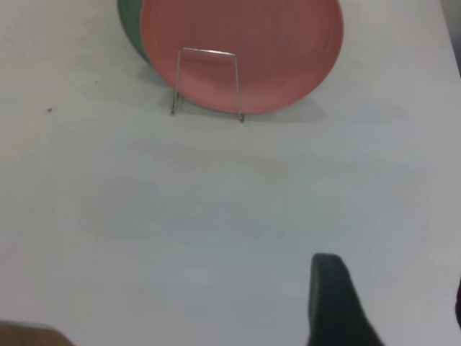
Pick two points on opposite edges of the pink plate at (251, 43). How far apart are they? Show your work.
Real span ~ 21.1 cm
Opposite edges: (146, 60), (336, 60)
Span in the image = 336 - 146 = 190 px
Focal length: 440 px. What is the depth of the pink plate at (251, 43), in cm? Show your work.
Distance = focal length * real span / span in the image = 440 * 21.1 / 190 = 48.9 cm
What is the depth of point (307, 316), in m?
0.419
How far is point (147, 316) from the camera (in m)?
0.413
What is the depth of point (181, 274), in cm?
43.5
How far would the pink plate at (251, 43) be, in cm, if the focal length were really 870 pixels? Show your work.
Distance = focal length * real span / span in the image = 870 * 21.1 / 190 = 96.6 cm
